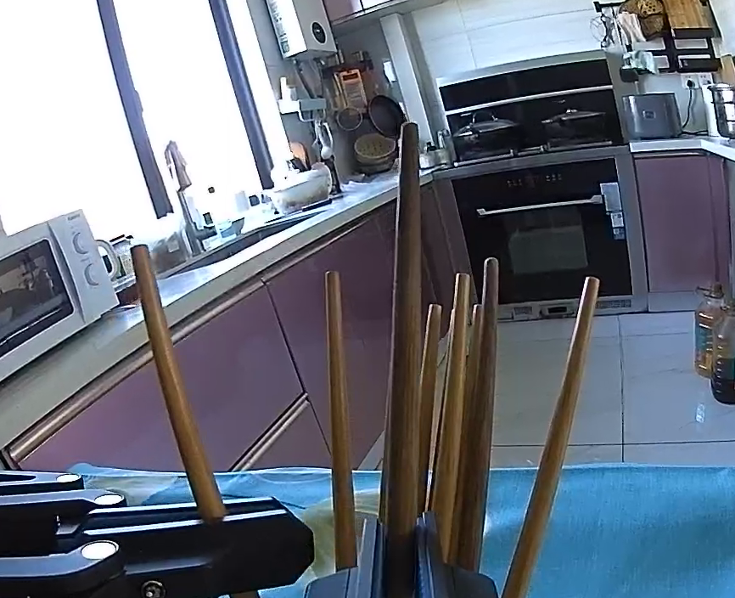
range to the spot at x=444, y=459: 0.14 meters
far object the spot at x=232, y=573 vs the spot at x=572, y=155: The spot at x=572, y=155
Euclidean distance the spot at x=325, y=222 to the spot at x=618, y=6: 2.05 meters
